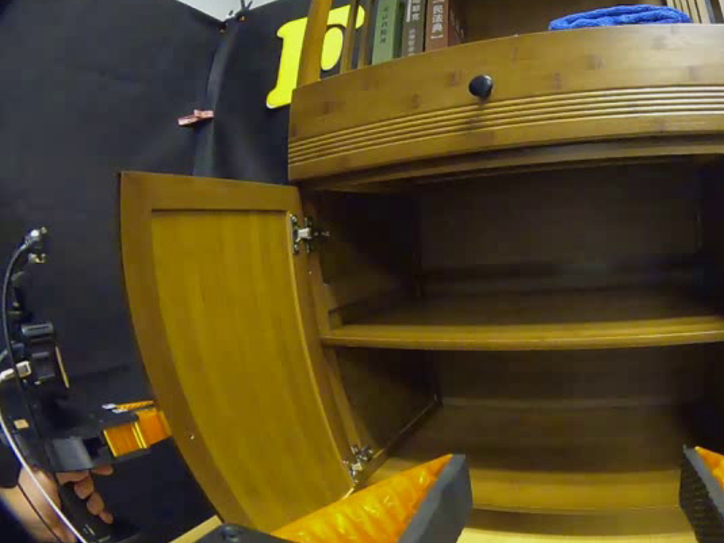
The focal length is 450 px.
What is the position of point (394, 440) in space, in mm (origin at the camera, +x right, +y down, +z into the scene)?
(32, 320, 694)

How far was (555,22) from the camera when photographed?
0.431 meters

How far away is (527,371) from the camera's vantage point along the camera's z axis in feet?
2.519

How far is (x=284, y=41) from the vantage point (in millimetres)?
957

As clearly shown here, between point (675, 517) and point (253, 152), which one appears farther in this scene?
point (253, 152)

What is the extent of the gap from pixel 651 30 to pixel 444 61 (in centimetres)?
22.3

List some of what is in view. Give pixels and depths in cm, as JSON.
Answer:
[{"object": "shoe cabinet", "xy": [536, 118], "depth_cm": 37.3}]

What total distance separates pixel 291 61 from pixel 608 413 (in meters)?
1.127

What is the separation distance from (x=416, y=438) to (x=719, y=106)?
75.5 cm

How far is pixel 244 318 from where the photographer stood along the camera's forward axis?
463 mm

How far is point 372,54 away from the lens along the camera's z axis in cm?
68.6

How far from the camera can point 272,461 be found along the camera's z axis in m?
0.458

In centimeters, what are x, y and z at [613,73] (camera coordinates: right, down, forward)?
(22.1, -22.3, 32.6)

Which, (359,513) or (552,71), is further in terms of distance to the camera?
(552,71)

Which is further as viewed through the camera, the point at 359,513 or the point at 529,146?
the point at 529,146

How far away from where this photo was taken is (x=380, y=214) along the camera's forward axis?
72.4 cm

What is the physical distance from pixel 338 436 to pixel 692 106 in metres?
0.615

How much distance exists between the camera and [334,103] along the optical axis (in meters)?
0.493
